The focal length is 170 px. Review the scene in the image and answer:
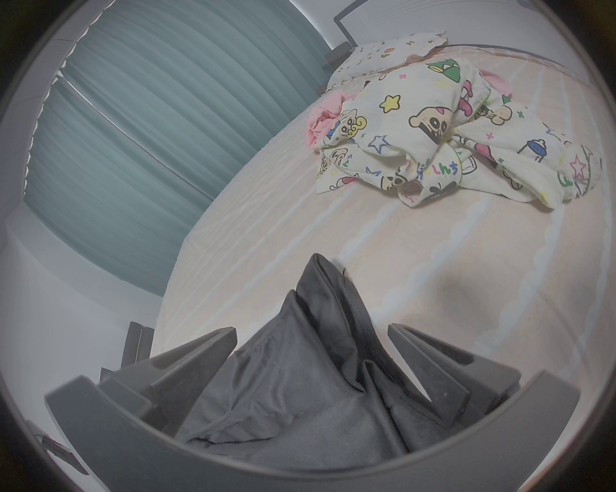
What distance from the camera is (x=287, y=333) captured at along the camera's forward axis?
15.9 cm

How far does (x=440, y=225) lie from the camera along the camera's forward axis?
0.132 meters

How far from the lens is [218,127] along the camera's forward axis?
1.050 meters

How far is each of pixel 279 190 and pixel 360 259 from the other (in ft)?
0.945

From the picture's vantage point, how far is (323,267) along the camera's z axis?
158mm

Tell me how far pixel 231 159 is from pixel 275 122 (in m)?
0.489

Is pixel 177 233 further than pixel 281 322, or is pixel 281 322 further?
pixel 177 233

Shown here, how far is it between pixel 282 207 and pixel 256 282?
161 mm

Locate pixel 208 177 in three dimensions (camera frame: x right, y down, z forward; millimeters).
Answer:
(-863, -598, 1248)

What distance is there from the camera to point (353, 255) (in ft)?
0.583

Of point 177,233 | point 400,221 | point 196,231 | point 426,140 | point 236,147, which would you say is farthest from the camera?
point 177,233

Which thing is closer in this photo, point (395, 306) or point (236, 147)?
point (395, 306)

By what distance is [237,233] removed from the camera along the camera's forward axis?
0.421 metres

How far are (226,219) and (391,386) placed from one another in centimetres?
62.6

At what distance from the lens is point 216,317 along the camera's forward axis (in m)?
0.286

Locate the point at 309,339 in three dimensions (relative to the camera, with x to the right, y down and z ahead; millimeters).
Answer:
(1, 85, 139)

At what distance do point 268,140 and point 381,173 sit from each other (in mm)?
1432

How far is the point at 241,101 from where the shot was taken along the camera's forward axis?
3.257ft

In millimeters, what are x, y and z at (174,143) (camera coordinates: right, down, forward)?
(-1078, -829, 974)

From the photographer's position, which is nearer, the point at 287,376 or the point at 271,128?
the point at 287,376

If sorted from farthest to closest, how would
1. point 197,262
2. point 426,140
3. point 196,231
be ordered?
1. point 196,231
2. point 197,262
3. point 426,140

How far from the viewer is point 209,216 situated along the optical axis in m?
0.888

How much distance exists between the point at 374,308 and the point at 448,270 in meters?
0.071
